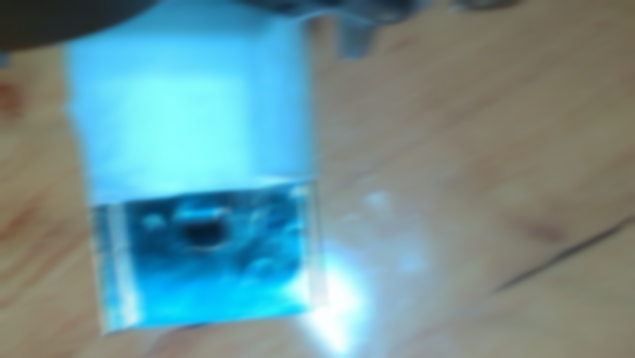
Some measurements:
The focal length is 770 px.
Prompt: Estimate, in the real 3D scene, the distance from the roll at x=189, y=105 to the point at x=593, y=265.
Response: 223 mm

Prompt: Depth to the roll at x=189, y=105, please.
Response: 258 mm

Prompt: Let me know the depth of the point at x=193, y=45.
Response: 256 mm

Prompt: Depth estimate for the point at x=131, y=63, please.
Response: 259 mm

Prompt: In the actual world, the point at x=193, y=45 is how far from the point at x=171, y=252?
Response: 141 mm

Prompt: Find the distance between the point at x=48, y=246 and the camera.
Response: 373 mm

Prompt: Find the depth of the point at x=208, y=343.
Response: 375 mm

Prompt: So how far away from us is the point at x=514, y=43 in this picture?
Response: 374 mm

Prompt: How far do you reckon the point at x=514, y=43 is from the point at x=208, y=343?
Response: 207 mm

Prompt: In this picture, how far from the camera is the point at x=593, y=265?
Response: 376 mm

